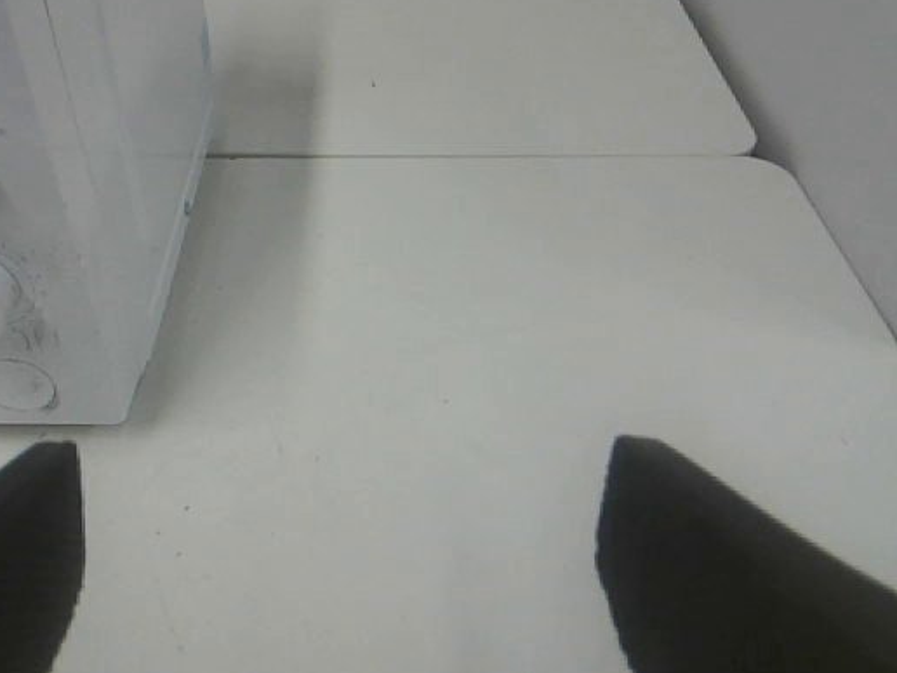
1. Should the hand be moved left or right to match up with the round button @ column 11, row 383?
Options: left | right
left
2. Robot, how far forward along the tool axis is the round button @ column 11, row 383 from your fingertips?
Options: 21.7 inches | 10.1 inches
10.1 inches
